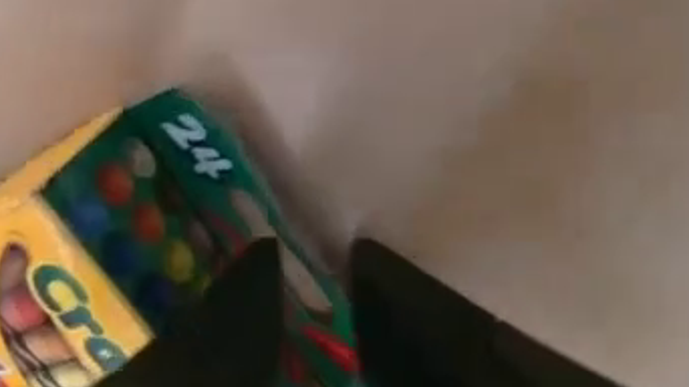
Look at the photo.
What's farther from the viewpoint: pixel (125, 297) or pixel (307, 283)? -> That would be pixel (307, 283).
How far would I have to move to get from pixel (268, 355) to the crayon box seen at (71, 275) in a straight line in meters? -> Around 0.028 m.
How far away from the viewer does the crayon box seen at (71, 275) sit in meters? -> The crayon box seen at (71, 275) sits about 0.082 m away.
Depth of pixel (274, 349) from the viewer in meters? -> Around 0.087 m.
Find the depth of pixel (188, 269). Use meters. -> About 0.091 m from the camera.
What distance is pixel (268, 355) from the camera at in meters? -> About 0.082 m.
